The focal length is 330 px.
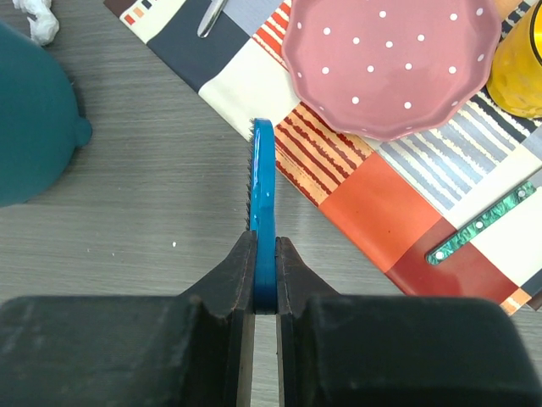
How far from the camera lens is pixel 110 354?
0.101ft

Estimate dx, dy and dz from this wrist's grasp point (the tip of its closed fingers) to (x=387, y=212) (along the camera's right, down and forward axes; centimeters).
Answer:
(11.7, -0.9, 17.8)

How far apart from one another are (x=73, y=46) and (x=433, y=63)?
41.8 centimetres

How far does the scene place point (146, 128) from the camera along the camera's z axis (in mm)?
386

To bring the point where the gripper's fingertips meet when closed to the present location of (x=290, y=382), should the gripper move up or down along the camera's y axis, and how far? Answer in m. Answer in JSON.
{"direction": "down", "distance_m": 0.019}

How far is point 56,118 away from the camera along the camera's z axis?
1.131ft

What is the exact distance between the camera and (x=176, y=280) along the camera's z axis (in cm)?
37.5

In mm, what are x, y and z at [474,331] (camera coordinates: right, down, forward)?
(20, 13, 32)

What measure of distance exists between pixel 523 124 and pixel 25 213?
567 millimetres

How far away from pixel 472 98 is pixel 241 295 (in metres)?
0.332

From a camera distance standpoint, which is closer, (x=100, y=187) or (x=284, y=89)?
(x=284, y=89)

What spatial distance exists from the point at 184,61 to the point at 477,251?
1.200 feet

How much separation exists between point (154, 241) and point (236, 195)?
0.366 ft

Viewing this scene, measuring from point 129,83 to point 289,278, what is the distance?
0.382 meters

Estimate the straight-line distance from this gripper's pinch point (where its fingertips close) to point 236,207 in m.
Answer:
0.217

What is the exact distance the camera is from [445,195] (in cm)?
31.9

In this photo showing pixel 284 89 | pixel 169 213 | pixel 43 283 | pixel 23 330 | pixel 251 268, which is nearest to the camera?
pixel 23 330

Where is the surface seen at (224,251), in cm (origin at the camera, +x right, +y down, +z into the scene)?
(-5.2, 5.3, 36.4)

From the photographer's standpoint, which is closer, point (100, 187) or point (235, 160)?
point (235, 160)

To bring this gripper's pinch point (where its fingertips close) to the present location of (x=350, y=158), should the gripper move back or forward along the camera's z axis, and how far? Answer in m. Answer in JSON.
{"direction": "forward", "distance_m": 0.186}

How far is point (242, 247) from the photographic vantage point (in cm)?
12.6

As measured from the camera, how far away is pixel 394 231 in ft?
1.069

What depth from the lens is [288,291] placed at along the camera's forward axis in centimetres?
8.4

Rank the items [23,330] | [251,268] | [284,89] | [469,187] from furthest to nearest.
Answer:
[284,89], [469,187], [251,268], [23,330]

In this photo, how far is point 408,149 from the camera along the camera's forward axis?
1.071 ft

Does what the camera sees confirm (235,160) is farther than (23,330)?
Yes

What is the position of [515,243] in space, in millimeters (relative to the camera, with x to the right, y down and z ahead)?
(226, 38, 305)
